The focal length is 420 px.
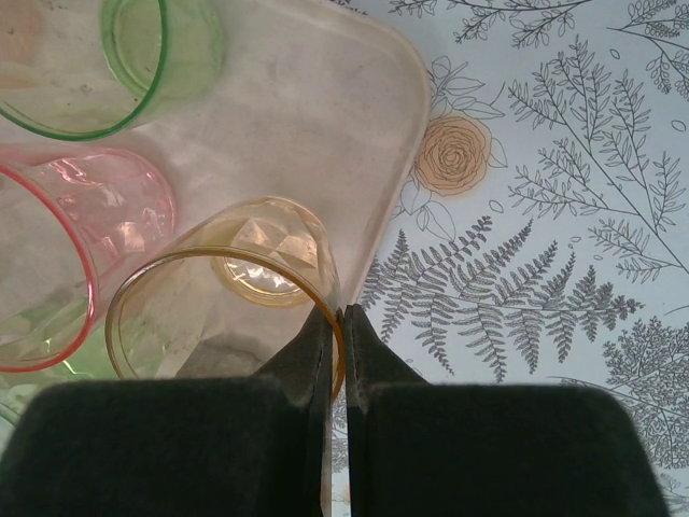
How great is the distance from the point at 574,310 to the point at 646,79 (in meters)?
0.120

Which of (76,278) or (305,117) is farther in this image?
(76,278)

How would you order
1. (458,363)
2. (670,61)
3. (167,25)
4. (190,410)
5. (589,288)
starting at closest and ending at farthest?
(190,410) → (167,25) → (670,61) → (589,288) → (458,363)

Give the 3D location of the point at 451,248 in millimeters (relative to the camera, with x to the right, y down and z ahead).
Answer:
(56, -5, 228)

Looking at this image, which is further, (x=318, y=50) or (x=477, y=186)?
(x=477, y=186)

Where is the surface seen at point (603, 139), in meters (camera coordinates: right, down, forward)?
(0.124, -0.057, 0.203)

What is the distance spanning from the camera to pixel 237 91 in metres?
0.203

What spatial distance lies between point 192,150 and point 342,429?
163 mm

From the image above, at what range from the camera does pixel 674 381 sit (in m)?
0.248

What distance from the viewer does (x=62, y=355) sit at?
0.154m

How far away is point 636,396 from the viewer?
25.4 centimetres

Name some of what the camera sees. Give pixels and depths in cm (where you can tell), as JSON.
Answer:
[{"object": "tray", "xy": [313, 120], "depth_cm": 20.5}, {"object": "pink glass", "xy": [43, 270]}, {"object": "amber glass", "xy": [231, 284]}, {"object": "green glass", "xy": [109, 59]}]

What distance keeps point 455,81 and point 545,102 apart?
0.143 ft

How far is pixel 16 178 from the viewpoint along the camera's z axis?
13.1cm

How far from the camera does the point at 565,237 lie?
0.726 feet

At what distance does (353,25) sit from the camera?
18.9 cm

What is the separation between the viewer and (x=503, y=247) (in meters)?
0.225

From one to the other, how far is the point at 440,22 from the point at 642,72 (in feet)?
0.312
